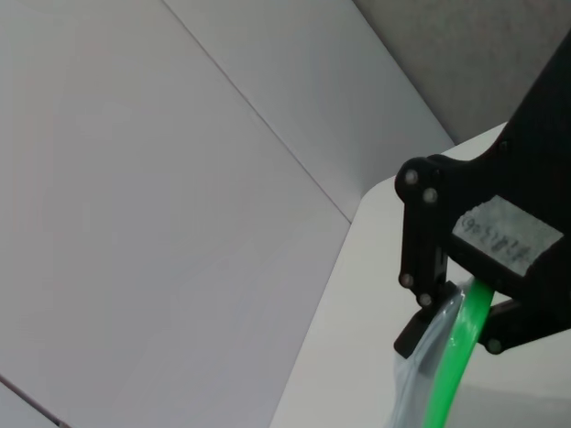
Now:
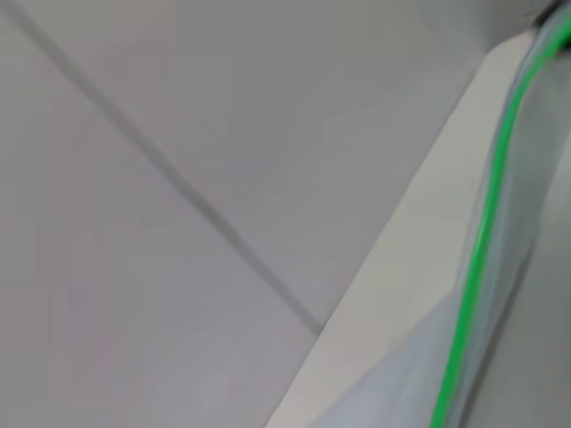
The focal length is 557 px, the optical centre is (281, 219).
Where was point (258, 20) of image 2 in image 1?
[122, 207]
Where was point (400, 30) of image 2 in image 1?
[272, 188]
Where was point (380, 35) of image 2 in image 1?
[253, 196]
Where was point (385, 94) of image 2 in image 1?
[265, 252]
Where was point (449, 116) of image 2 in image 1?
[333, 260]
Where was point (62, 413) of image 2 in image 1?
out of view
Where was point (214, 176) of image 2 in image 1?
[80, 384]
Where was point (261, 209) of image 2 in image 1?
[138, 407]
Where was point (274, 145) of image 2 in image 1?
[149, 331]
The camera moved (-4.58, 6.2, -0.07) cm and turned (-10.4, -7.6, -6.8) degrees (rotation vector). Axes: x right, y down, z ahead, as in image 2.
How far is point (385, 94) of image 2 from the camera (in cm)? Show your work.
In image 1: (265, 252)
Lens distortion: small
With the camera's turn undone = (265, 252) rotated by (10.4, 7.6, 6.8) degrees = (341, 153)
Shift in y = 153 − 94 = 59 px
Pixels from centre = 153 − 219 = -66 px
Depth = (focal length × move down − pixels from centre × move ahead) ÷ shift = (557 × 6.2 − (-66) × (-0.07)) ÷ 59 = (3453.4 − 4.62) ÷ 59 = 3448.78 ÷ 59 = 58.5 cm
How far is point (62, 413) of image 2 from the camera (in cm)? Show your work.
In image 1: out of view, so can't triangulate
Depth ≈ 34.0 cm
